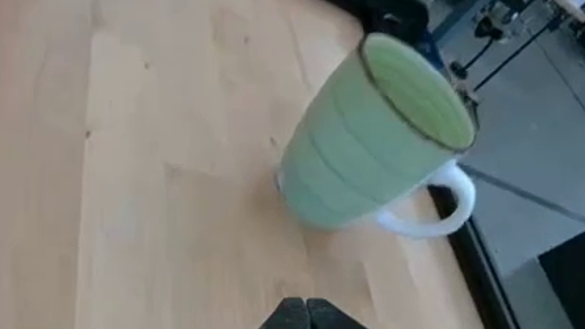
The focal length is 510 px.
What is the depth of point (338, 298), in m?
0.316
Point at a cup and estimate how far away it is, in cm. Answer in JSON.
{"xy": [384, 131], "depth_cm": 26.4}
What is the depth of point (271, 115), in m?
0.382
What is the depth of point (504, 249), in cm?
233.4
